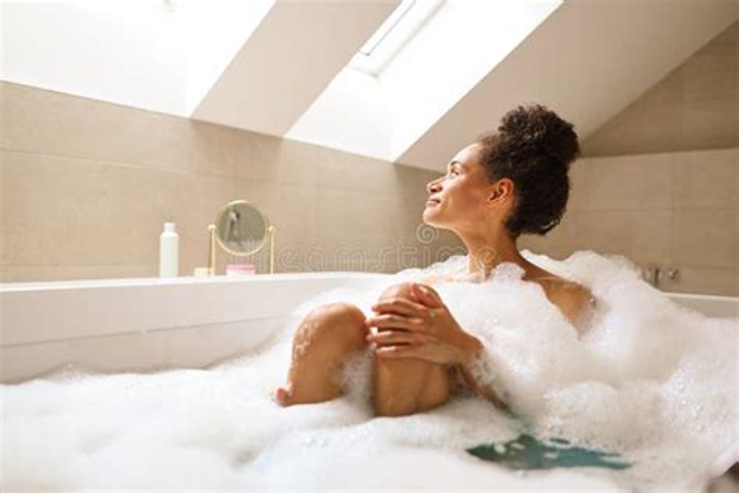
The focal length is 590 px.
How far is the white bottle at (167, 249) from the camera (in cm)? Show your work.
Opposite edges: (169, 222), (169, 278)
True size ≈ 16.3 cm
Size in the image = 278 - 222 = 56 px
Depth = focal length · true size / size in the image = 590 · 16.3 / 56 = 171.7 cm
